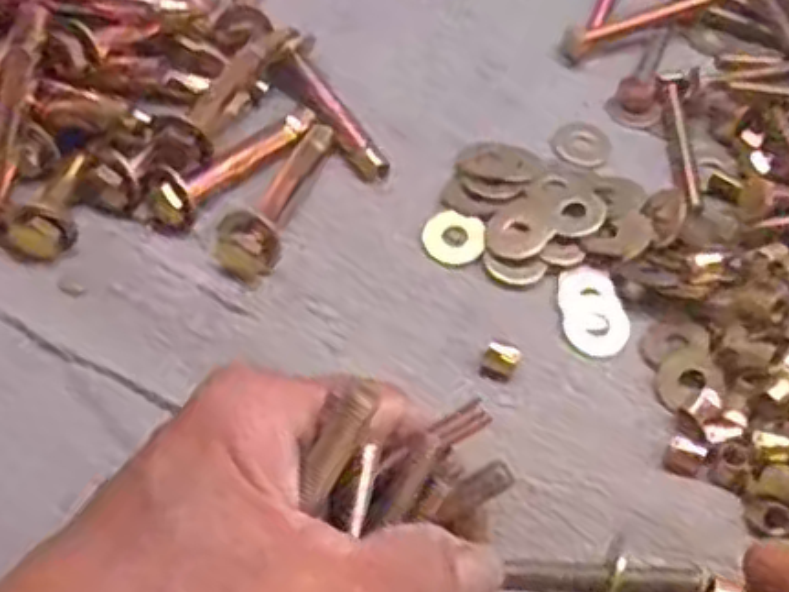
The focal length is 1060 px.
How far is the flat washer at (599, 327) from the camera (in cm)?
33.5
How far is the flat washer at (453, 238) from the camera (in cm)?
35.0
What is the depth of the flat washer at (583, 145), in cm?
38.3
